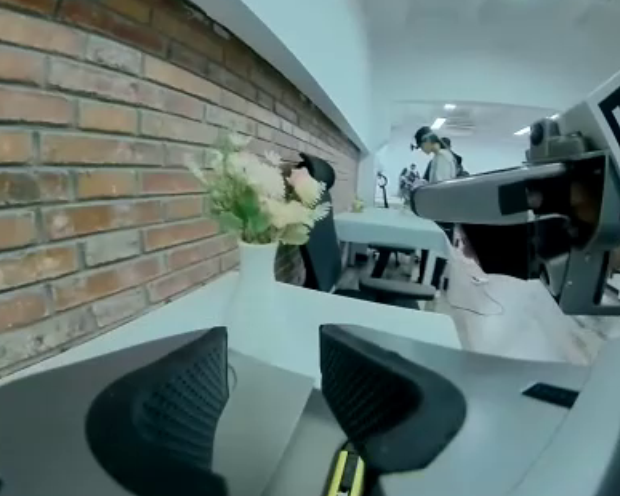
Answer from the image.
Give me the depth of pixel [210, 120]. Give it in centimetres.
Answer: About 50.1 cm.
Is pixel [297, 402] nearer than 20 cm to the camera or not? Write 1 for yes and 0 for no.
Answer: 0
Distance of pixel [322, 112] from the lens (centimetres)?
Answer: About 129.1 cm.
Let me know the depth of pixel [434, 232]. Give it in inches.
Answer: About 62.2 in.
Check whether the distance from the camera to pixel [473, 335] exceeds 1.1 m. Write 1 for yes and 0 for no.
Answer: 1
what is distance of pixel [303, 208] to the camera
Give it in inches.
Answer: About 12.3 in.
